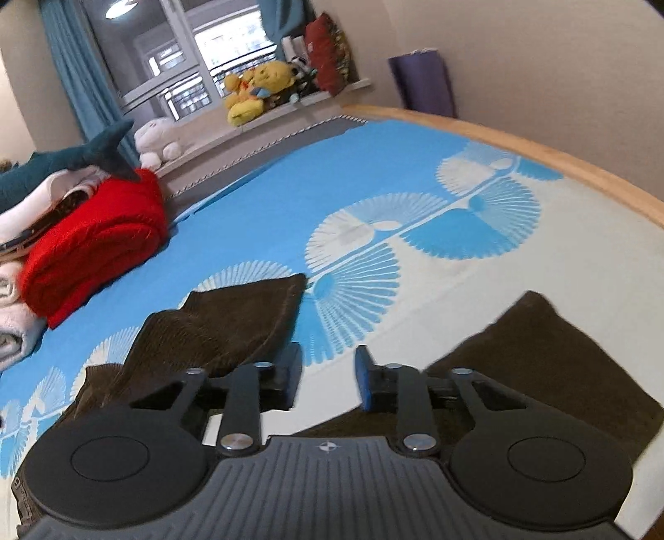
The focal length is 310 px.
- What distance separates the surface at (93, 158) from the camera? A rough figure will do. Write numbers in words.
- Seven hundred forty millimetres.
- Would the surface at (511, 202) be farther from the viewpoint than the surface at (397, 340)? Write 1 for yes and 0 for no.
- 1
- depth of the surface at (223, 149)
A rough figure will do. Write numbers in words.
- One thousand two hundred eleven millimetres.
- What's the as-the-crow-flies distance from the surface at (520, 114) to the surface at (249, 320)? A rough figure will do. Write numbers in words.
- One thousand ninety-two millimetres.
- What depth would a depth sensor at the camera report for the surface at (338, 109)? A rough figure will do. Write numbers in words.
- One thousand two hundred seventy-three millimetres.
